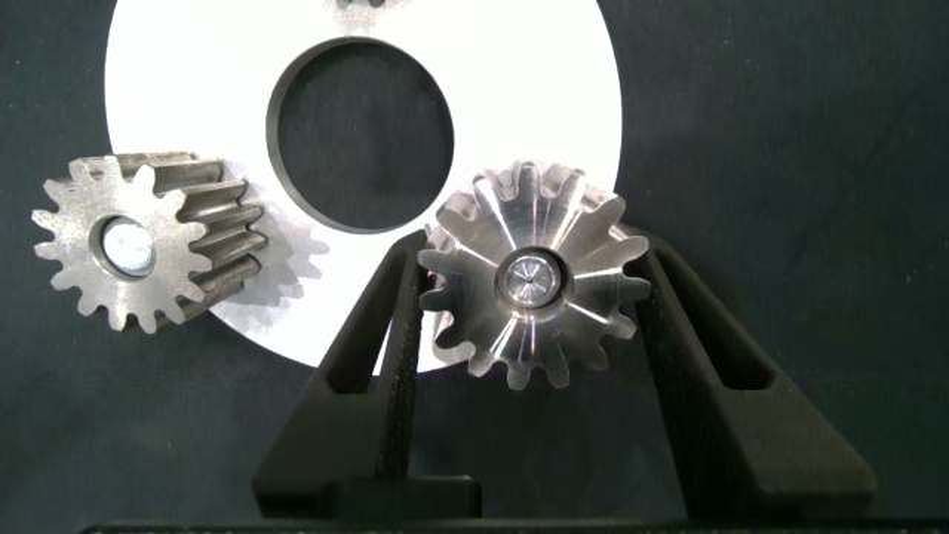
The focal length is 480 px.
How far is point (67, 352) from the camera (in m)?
0.160
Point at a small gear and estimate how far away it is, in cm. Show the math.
Position in the image: (153, 245)
Edges: (143, 154), (158, 328)
Span in the image = √((158 − 143)² + (328 − 154)²) = 175 px
Physical span ≈ 4.1 cm
Depth = focal length × physical span / span in the image = 480 × 4.1 / 175 = 11.2 cm
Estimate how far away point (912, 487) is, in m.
0.155
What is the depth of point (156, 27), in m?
0.121
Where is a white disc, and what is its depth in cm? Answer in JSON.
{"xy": [205, 58], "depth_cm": 12.3}
